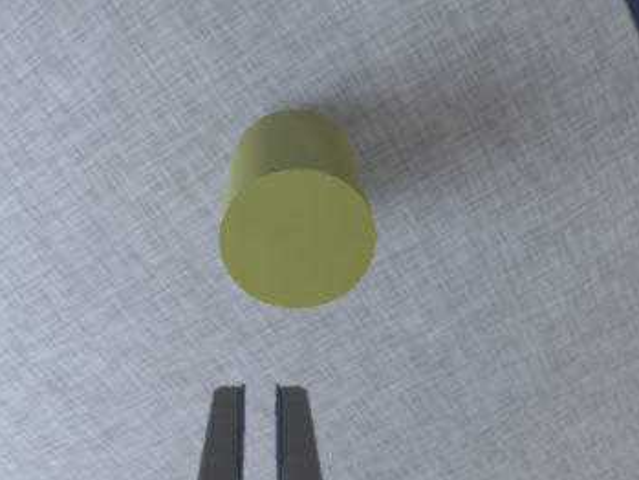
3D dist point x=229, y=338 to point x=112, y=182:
0.09 meters
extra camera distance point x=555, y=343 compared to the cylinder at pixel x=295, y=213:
0.11 meters
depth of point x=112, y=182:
0.27 meters
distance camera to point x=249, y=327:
0.31 meters
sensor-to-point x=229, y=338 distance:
0.31 meters
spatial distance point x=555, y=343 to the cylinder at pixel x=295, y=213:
0.18 meters
